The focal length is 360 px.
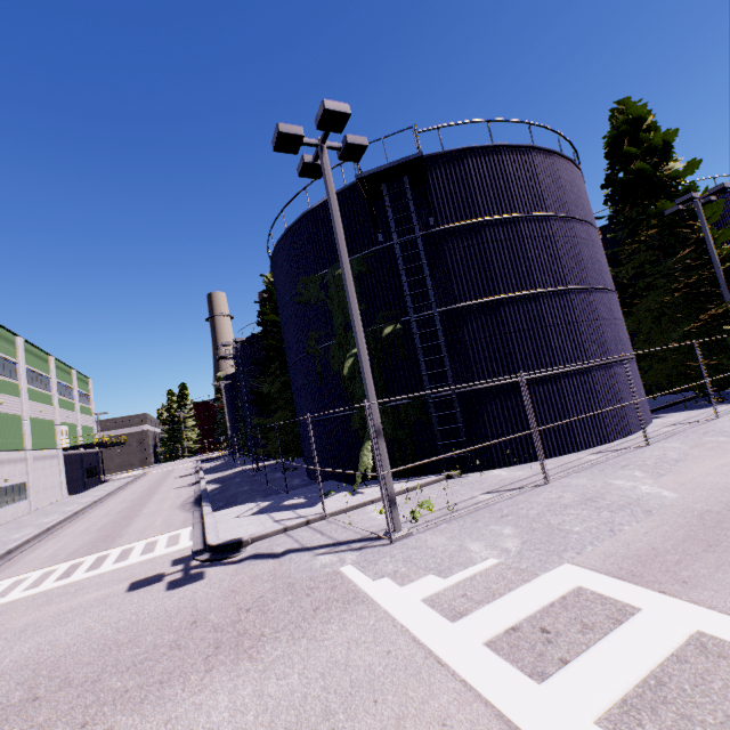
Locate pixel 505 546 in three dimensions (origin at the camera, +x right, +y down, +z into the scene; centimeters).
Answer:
(262, 338, 678)

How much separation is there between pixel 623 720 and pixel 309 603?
457 cm

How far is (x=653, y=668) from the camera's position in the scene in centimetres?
364

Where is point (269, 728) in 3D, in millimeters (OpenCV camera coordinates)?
(-1002, 3822, 3840)

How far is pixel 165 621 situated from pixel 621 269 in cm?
2669

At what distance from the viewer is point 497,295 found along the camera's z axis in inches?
537

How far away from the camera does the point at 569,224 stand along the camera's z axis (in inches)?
596

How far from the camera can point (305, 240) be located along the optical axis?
16750 millimetres

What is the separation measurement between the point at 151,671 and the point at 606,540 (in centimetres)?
756

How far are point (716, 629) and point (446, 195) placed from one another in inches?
547

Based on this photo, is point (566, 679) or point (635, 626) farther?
point (635, 626)

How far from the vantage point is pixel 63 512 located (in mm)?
27391

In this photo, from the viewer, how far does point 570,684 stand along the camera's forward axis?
3646mm

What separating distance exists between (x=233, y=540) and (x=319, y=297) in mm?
10026

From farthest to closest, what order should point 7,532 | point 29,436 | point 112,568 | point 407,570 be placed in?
point 29,436, point 7,532, point 112,568, point 407,570

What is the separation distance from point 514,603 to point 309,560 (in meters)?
4.49

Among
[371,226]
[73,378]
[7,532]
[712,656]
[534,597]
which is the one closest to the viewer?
[712,656]

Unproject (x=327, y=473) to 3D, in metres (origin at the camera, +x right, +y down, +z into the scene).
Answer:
(-1.69, 4.96, 16.61)

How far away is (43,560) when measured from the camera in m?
13.1

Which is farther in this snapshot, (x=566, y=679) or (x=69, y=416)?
(x=69, y=416)

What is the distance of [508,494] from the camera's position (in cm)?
942

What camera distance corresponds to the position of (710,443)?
11367 millimetres
